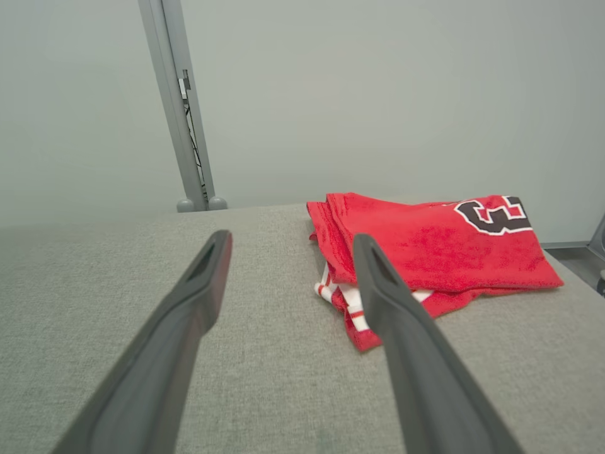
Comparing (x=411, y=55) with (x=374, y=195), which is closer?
(x=411, y=55)

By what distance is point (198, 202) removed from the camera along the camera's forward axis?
0.679 metres

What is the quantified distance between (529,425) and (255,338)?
17.1 centimetres

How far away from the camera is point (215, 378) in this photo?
190 millimetres

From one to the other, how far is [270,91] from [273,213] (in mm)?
299

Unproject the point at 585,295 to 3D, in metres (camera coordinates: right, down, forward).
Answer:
(0.245, 0.059, 0.262)

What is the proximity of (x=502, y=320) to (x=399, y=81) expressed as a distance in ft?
1.600

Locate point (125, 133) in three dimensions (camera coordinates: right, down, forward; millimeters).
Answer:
(-344, -181, 579)

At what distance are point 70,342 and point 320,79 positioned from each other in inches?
21.21

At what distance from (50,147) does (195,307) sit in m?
0.711

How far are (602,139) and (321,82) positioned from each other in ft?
2.095

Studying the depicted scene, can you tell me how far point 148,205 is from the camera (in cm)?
66.5

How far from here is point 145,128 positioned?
0.579m

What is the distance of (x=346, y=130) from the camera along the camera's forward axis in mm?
617

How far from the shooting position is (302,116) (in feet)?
1.953

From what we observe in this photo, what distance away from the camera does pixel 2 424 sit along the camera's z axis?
0.164 metres

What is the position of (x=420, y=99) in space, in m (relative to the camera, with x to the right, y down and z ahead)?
(0.229, -0.249, 0.594)

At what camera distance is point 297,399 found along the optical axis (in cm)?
18.0

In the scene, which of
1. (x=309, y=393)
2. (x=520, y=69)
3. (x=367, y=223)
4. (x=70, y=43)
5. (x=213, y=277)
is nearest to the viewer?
(x=213, y=277)

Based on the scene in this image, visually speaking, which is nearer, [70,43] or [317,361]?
[317,361]

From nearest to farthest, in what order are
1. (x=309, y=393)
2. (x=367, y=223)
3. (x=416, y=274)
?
1. (x=309, y=393)
2. (x=416, y=274)
3. (x=367, y=223)

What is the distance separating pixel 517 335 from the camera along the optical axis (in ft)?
0.723

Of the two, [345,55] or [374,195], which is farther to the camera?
[374,195]
